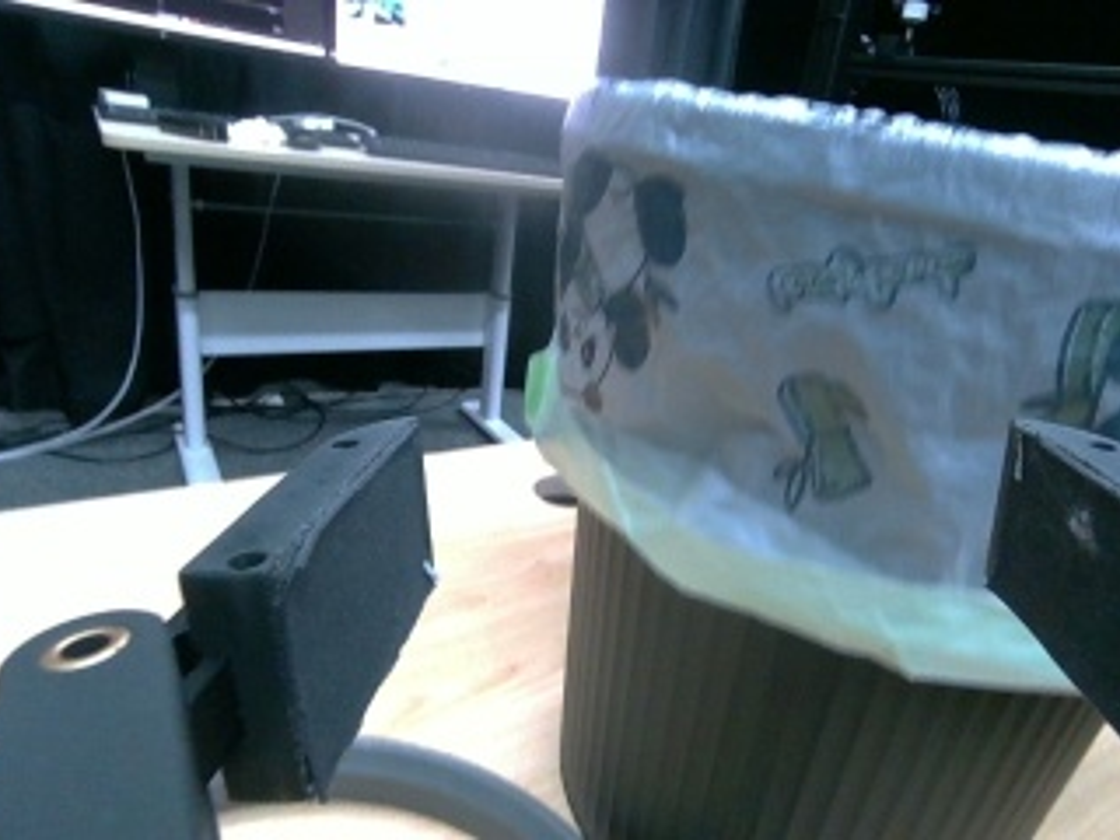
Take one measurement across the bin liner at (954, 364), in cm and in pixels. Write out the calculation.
Actual size ≈ 11.7 cm
Opposite edges: (902, 673), (993, 135)
Size in the image = √((993 − 902)² + (673 − 135)²) = 546 px
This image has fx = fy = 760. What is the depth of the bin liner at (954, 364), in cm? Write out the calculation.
Distance = focal length × actual size ÷ size in the image = 760 × 11.7 ÷ 546 = 16.3 cm
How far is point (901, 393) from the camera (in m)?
0.16
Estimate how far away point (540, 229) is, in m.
2.23
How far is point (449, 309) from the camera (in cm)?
199.2
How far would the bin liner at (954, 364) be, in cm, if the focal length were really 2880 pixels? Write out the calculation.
Distance = focal length × actual size ÷ size in the image = 2880 × 11.7 ÷ 546 = 61.7 cm
